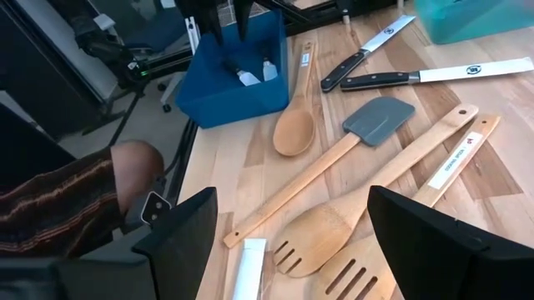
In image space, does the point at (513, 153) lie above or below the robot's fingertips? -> Above
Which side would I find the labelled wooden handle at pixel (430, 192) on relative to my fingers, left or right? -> Right
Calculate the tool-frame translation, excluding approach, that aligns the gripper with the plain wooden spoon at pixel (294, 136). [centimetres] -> Right 2.0 cm and down 6.8 cm
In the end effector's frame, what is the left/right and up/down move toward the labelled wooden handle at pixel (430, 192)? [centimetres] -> Right 15.4 cm and down 8.6 cm
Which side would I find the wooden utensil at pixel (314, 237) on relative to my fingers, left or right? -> Right
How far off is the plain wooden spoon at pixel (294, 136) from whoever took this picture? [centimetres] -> ~40.2 cm
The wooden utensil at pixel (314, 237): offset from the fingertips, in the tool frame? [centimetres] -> Right 3.3 cm, down 13.4 cm and forward 14.1 cm
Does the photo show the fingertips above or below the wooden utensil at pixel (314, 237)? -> Above
